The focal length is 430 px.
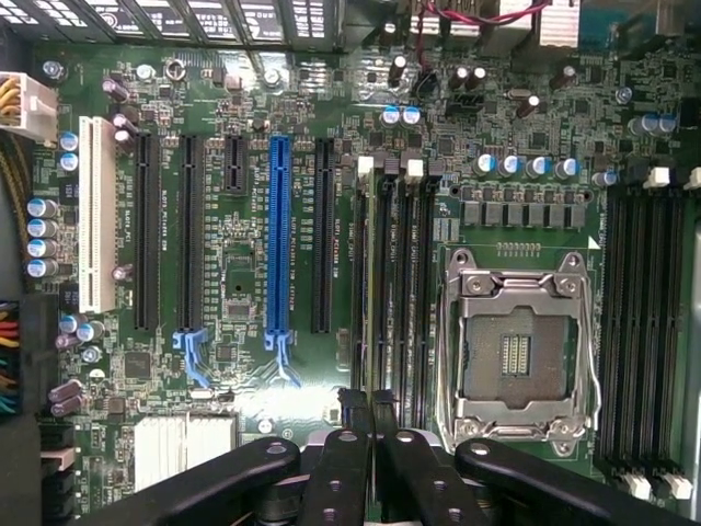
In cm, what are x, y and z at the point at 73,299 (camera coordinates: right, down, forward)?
(-12.8, 1.5, 19.9)

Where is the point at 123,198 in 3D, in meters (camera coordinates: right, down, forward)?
(-0.107, -0.033, 0.202)

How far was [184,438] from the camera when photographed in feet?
0.660

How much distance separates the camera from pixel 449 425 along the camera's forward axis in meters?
0.212

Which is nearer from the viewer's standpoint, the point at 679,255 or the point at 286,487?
the point at 286,487

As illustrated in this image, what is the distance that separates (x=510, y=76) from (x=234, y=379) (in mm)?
200

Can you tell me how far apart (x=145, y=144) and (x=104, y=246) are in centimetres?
4.9

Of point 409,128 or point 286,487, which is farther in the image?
point 409,128

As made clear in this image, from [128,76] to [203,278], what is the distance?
10.1 centimetres

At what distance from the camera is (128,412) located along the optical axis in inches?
8.15

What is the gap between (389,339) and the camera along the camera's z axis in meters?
0.210

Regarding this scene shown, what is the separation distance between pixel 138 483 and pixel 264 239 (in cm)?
12.8

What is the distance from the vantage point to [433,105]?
207mm

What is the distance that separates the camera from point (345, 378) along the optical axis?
0.693 feet

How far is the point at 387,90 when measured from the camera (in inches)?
8.11

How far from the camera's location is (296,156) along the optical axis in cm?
20.5

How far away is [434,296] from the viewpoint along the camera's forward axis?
0.690 ft

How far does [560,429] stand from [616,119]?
156 millimetres

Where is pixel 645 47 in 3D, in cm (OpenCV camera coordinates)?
(13.9, -10.4, 20.0)

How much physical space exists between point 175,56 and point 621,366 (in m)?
0.265

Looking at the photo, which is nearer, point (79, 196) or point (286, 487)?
point (286, 487)
